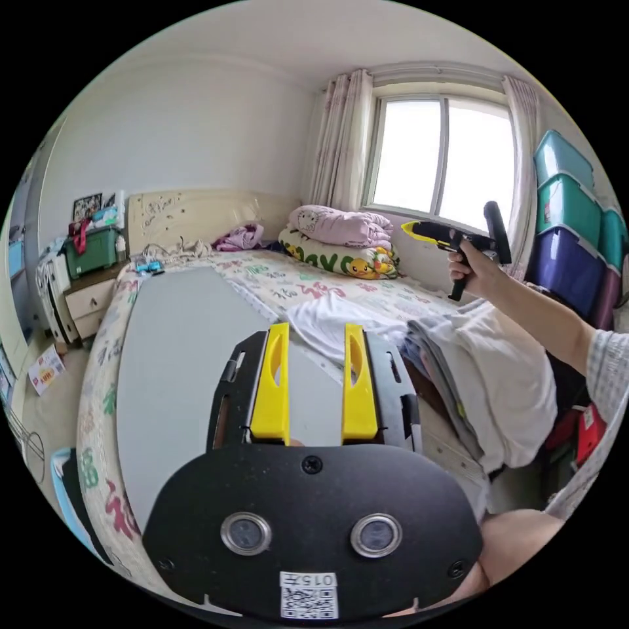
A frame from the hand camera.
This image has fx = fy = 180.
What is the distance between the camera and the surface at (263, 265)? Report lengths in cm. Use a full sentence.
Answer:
The photo places the surface at (263, 265) at a depth of 117.8cm.
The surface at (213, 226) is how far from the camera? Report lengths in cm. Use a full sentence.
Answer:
The distance between the lens and the surface at (213, 226) is 151.7cm.
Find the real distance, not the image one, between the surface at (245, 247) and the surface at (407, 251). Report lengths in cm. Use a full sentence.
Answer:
The surface at (407, 251) lies at a distance from the surface at (245, 247) of about 148.8cm.
